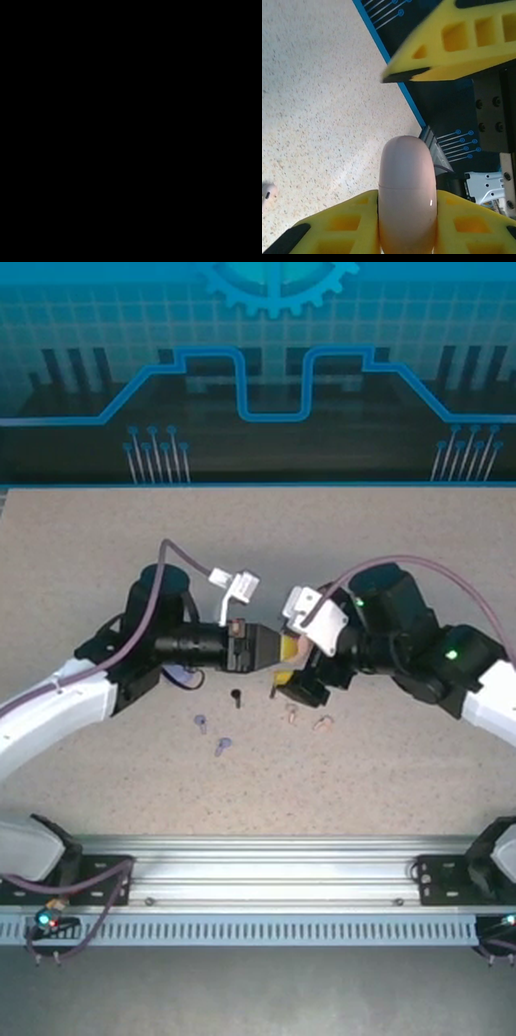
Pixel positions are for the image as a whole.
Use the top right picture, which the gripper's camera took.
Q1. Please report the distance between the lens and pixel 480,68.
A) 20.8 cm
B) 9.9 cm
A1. B) 9.9 cm

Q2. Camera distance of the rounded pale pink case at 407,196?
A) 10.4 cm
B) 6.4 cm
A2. B) 6.4 cm

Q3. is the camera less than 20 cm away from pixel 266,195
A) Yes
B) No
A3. B) No

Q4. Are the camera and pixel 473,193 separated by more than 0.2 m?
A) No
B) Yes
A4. B) Yes

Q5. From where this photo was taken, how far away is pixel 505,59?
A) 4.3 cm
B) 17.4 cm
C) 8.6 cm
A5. C) 8.6 cm

